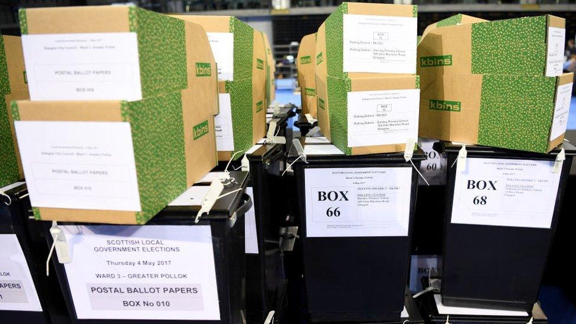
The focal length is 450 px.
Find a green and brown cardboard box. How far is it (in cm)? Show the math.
Pixel: (153, 144)
Opposite edges: (22, 155), (213, 144)
Apparent size = sqrt((213 - 22)^2 + (155 - 144)^2) = 191 px
Actual size ≈ 33.5 cm
Distance from the camera = focal length * actual size / apparent size = 450 * 33.5 / 191 = 78.9 cm
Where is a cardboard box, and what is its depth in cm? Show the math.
Pixel: (113, 156)
Opposite edges: (22, 164), (213, 145)
Apparent size = sqrt((213 - 22)^2 + (164 - 145)^2) = 192 px
Actual size ≈ 32.3 cm
Distance from the camera = focal length * actual size / apparent size = 450 * 32.3 / 192 = 75.7 cm
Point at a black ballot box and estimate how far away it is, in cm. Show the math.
Pixel: (159, 263)
Opposite edges: (60, 282), (242, 247)
Apparent size = sqrt((242 - 60)^2 + (282 - 247)^2) = 185 px
Actual size ≈ 36.3 cm
Distance from the camera = focal length * actual size / apparent size = 450 * 36.3 / 185 = 88.3 cm
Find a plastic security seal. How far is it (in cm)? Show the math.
Pixel: (58, 246)
Opposite edges: (49, 274), (55, 221)
Apparent size = sqrt((55 - 49)^2 + (274 - 221)^2) = 53 px
Actual size ≈ 10.0 cm
Distance from the camera = focal length * actual size / apparent size = 450 * 10.0 / 53 = 84.9 cm
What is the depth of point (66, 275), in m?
0.88
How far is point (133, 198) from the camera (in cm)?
74.9
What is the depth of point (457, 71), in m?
1.17
